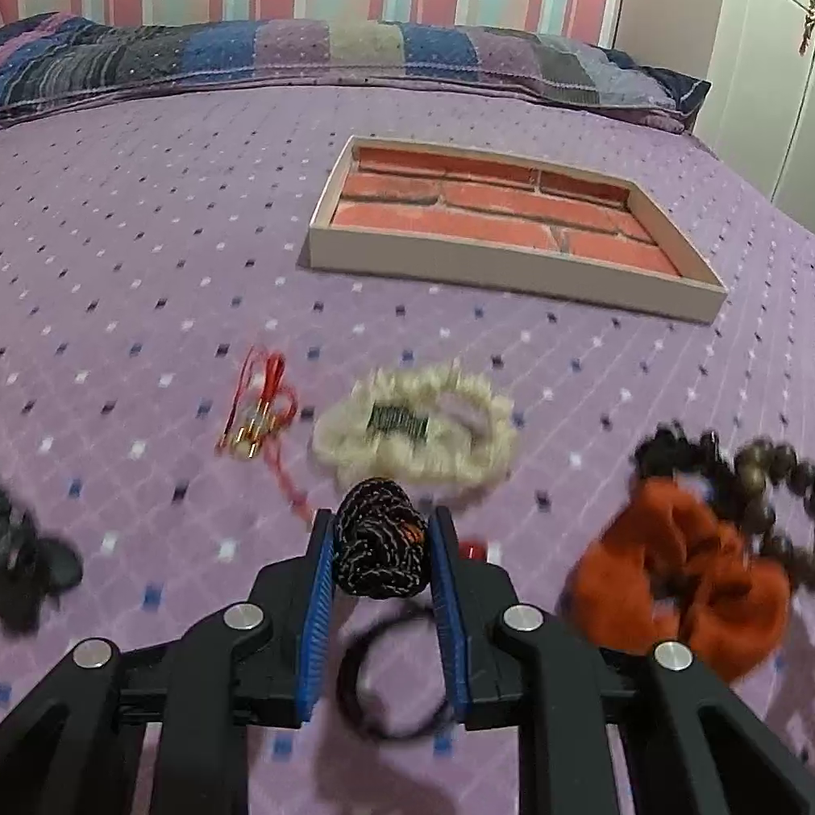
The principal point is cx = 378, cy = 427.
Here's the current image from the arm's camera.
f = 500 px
What are the camera-frame x, y, z coordinates of the white scrunchie, in cm? The axes are x forward, y right, z up. Answer: [19.9, 3.2, -2.2]
